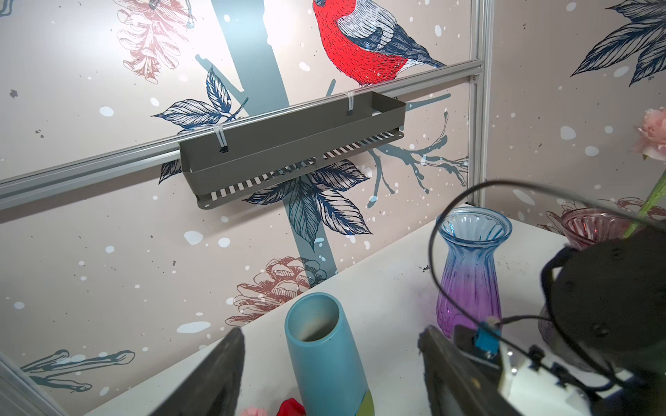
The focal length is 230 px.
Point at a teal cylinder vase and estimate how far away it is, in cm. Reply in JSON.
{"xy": [324, 356], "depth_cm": 25.4}
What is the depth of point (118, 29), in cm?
37.2
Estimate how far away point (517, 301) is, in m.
0.472
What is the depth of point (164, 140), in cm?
40.2
